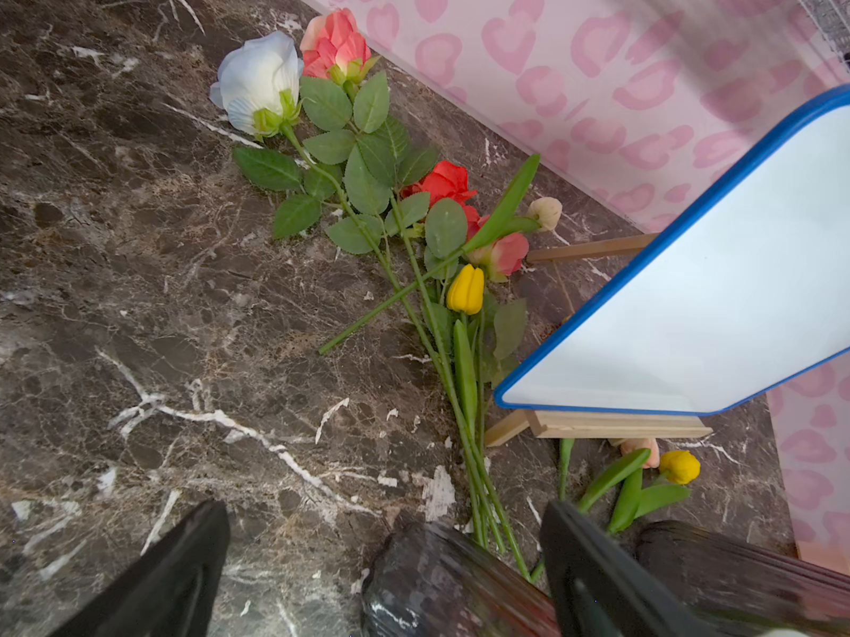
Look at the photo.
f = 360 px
Q: Which way to the blue-framed whiteboard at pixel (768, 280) from the tool tip, left or right?
A: Right
Q: If the end effector should aim straight at the pink bloom at pixel (333, 43), what in-plane move is needed? (Unit: meters)
A: Left: 0.047 meters / up: 0.153 meters
Q: What left-right shift would put the TCP in line with the yellow tulip at pixel (464, 299)? (Unit: meters)
A: Right: 0.076 meters
Q: I'd like the distance from the camera to the pink bloom at pixel (333, 43). (Unit: meters)
A: 0.338 meters
Q: With 0.5 meters more along my pointing direction, would I still be short of the yellow tulip at pixel (464, 299)? Write 1 for yes and 0 for no.
A: 0
